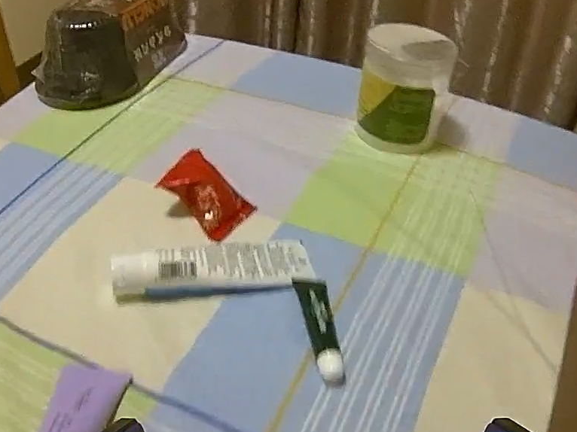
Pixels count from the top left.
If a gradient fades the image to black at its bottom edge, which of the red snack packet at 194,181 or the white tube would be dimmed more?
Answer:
The white tube
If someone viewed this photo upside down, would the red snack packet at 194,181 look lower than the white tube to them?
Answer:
Yes
